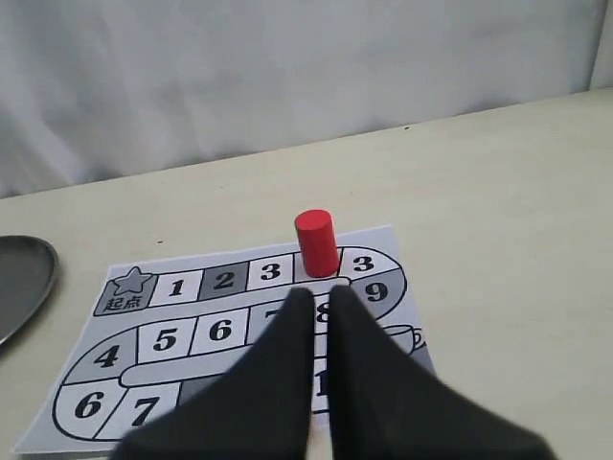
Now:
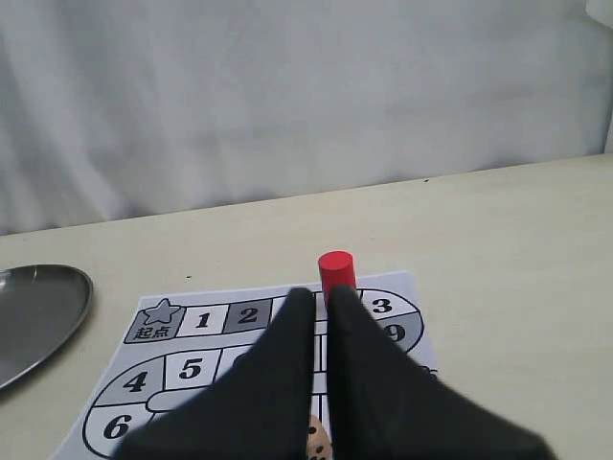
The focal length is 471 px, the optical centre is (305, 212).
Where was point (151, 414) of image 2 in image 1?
[125, 390]
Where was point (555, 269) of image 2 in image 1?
[540, 216]
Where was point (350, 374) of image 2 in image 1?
on the gripper
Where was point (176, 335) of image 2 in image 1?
[149, 305]
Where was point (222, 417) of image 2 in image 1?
on the gripper
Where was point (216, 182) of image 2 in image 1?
[185, 139]
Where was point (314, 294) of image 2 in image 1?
[293, 256]
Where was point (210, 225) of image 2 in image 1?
[181, 186]
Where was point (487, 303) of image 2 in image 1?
[471, 255]
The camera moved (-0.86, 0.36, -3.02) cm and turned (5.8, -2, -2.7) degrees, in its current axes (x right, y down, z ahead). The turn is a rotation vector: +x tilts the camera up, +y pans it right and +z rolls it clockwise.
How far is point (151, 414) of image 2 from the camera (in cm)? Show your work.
In image 1: (125, 390)
Lens distortion: small
Corrected for the turn = (125, 390) rotated by (-5.8, 2, 2.7) degrees = (127, 435)
Shift in x = 127 - 151 = -24 px
Pixels from centre = 127 - 305 = -178 px
Depth = (focal length × move right - pixels from centre × move ahead) / shift = (471 × (-0.86) - (-178) × (-3.02)) / (-24) = (-405.06 - 537.56) / (-24) = -942.62 / (-24) = 39.3 cm
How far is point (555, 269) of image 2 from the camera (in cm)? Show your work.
In image 1: (540, 216)
Lens distortion: small
Corrected for the turn = (540, 216) rotated by (-5.8, 2, 2.7) degrees = (561, 276)
Shift in y = 276 - 269 = 7 px, too small to triangulate
Depth by eye ≈ 48.0 cm
